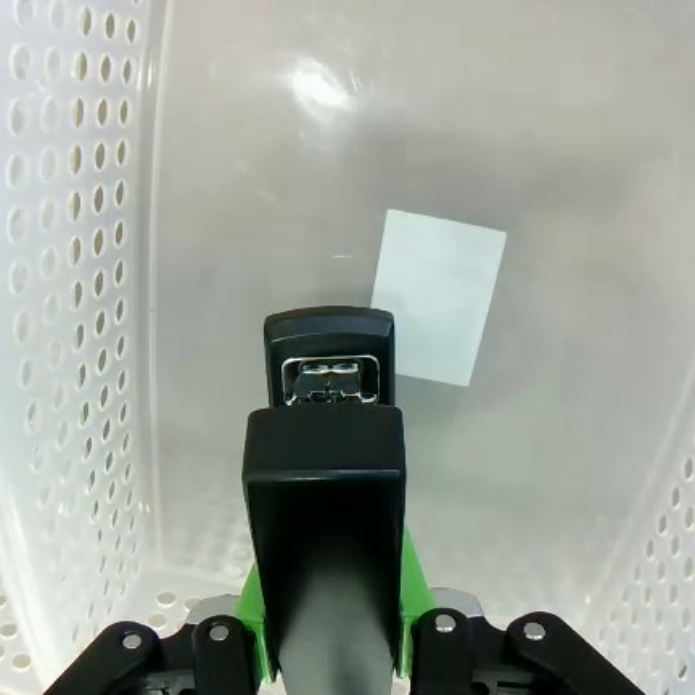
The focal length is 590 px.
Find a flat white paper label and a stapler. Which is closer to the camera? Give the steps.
Flat white paper label: at (441, 298), depth ≈ 17.0 cm
Stapler: at (328, 531), depth ≈ 9.5 cm
Depths: 9.5 < 17.0
Answer: stapler
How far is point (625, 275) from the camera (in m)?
0.160
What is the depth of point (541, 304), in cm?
16.7
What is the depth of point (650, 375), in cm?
17.1
